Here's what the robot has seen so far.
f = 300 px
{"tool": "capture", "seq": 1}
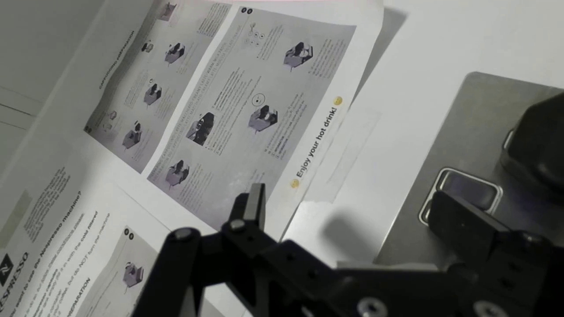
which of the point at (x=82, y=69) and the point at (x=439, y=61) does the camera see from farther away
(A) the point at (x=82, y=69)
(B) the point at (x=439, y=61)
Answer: A
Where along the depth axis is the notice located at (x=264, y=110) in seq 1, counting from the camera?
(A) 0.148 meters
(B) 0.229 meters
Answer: B
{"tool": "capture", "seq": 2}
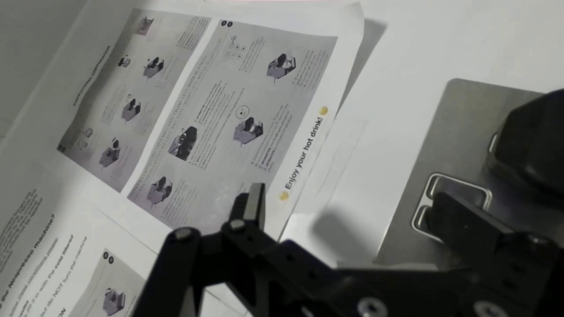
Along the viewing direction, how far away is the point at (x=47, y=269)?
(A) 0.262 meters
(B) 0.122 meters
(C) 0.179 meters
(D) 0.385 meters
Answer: A
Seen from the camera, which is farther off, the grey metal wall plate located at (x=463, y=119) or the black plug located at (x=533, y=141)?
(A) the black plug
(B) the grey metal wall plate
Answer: B
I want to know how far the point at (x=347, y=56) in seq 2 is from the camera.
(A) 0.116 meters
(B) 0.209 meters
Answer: B
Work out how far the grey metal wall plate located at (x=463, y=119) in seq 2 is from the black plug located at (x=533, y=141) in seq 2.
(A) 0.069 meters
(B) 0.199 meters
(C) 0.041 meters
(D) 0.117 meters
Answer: C
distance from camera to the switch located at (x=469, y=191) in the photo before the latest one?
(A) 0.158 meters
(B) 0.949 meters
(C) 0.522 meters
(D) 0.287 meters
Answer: A
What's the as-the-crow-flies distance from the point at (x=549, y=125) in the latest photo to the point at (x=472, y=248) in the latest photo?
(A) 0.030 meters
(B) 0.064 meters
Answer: B
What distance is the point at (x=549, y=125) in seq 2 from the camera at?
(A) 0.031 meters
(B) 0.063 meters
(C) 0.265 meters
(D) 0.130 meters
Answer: D
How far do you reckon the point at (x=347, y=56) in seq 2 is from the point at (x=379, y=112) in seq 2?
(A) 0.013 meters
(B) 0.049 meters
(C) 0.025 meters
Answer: B
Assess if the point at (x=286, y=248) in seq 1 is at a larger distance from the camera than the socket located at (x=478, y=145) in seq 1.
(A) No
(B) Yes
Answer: A
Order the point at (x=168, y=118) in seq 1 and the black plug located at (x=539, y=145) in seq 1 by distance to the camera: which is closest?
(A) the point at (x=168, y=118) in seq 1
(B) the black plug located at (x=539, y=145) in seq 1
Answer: B
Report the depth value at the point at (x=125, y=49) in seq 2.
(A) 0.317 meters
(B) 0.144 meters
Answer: A
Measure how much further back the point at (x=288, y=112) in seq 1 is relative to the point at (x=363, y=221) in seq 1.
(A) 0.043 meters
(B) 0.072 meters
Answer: A
